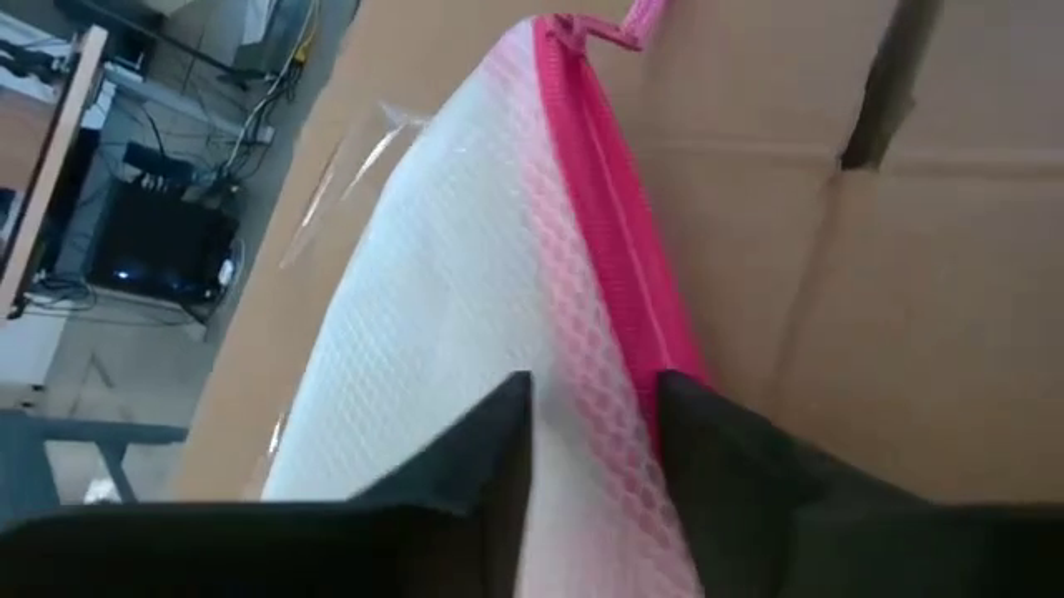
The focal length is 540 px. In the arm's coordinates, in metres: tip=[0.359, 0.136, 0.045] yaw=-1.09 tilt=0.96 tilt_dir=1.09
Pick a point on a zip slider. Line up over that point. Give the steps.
Zip slider: pixel (574, 25)
Going straight down, the gripper lands at: (610, 404)
Error right in the image ≈ 0.001 m
Error up in the image ≈ 0.103 m
Image right, in the arm's axes = (cos(yaw), sin(yaw)) = (cos(-1.09), sin(-1.09)) = (0.462, -0.887)
Image up, in the arm's axes = (-sin(yaw), cos(yaw)) = (0.887, 0.462)
Move = error right · image right + error up · image up = 0.001 · (0.462, -0.887) + 0.103 · (0.887, 0.462) = (0.092, 0.047) m
New position = tip + move = (0.359, 0.136) + (0.092, 0.047) = (0.451, 0.183) m
Distance to move = √(0.092² + 0.047²) = 0.103 m
Already lined up (within 0.02 m)? 0.103 ≥ 0.02, so no
